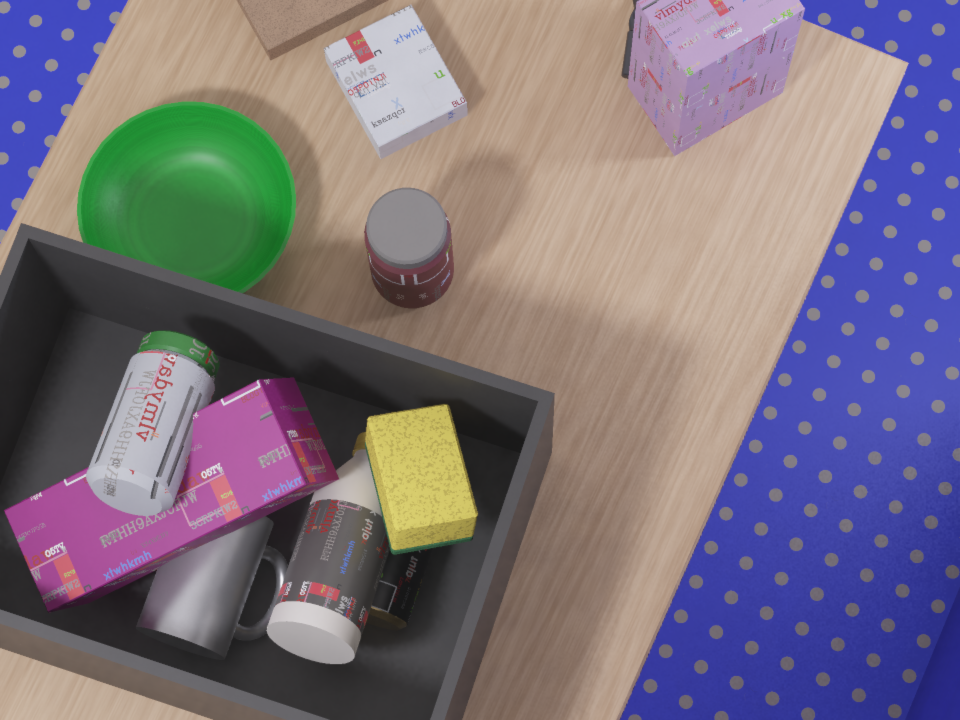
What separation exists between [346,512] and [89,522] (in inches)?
6.85

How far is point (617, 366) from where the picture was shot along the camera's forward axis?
1925 mm

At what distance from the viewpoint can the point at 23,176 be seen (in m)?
2.636

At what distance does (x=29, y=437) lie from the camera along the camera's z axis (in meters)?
1.915

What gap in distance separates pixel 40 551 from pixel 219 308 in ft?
0.674

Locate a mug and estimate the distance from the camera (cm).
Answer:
(211, 592), 180.6 cm

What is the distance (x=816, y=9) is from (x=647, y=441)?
89.3cm

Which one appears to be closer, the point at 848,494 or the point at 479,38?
the point at 479,38

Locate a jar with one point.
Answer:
[409, 248]

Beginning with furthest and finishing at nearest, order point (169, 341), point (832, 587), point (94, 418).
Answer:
point (832, 587), point (94, 418), point (169, 341)

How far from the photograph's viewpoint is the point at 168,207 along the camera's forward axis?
1.959 metres

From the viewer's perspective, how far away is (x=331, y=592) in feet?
5.759

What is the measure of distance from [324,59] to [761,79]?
332 mm

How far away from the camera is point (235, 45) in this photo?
1996 millimetres

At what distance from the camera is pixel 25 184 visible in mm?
2634

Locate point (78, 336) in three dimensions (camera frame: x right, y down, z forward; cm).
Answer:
(-29.5, -1.7, 193.5)

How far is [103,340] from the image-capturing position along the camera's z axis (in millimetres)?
1933

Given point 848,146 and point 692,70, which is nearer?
point 692,70

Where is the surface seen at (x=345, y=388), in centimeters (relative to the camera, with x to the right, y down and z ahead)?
(-9.7, 2.1, 189.4)
